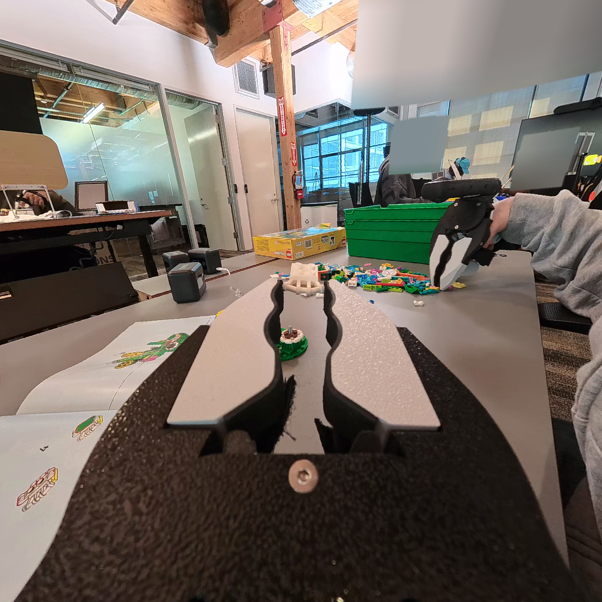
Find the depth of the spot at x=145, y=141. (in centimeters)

About 343.8 centimeters from the camera.

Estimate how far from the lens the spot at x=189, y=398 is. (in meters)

That's 0.068 meters.

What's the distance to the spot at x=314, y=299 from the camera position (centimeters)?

About 44.2 centimeters.

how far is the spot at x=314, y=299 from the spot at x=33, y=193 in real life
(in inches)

It comes to 66.6 inches.

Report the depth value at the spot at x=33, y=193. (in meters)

1.273 meters.

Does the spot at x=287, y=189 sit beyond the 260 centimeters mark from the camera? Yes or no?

Yes.

